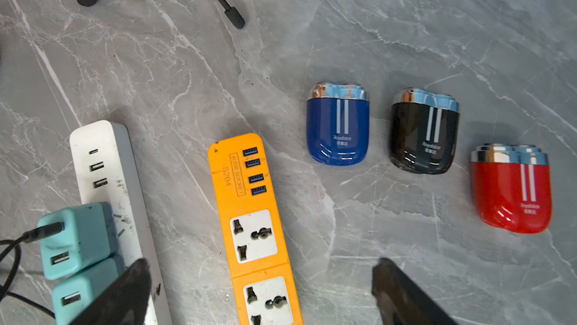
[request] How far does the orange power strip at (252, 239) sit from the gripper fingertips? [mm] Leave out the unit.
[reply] 121
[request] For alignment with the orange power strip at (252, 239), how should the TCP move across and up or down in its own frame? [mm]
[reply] 10 left and 83 down
